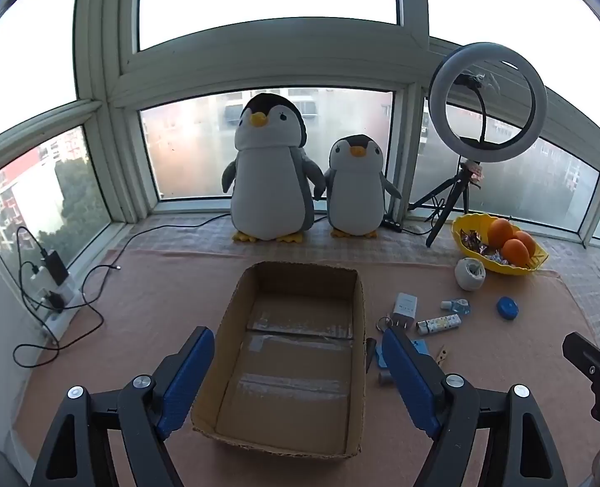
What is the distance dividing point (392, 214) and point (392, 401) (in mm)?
449

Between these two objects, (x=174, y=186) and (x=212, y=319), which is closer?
(x=212, y=319)

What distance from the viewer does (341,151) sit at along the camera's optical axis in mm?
471

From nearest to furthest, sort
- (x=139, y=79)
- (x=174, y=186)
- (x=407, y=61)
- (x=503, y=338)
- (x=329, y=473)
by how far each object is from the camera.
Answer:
(x=329, y=473), (x=503, y=338), (x=407, y=61), (x=139, y=79), (x=174, y=186)

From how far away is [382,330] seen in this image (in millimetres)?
352

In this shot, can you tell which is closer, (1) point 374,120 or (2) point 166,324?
(2) point 166,324

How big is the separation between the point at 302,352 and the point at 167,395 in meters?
0.285

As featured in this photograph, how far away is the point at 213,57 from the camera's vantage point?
15.32 inches

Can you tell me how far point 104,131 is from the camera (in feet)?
1.541

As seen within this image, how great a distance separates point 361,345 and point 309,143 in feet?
1.474

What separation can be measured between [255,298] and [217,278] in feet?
0.324

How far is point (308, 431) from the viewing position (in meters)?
0.235

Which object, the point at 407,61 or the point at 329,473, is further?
the point at 407,61

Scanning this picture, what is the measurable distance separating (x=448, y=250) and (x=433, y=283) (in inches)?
5.36

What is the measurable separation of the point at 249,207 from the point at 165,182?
13.25 inches

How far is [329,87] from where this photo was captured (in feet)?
1.560

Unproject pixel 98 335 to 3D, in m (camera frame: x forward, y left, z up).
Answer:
(0.331, 0.358, -0.155)

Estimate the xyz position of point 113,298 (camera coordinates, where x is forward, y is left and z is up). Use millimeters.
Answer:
(405, 372, -102)

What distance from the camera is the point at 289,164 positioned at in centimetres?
47.4

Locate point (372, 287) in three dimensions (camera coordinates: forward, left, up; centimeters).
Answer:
(43.0, -12.6, -7.6)

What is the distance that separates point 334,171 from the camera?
502mm

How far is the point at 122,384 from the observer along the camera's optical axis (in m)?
0.267

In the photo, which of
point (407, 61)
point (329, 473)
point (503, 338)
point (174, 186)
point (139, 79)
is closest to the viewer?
point (329, 473)
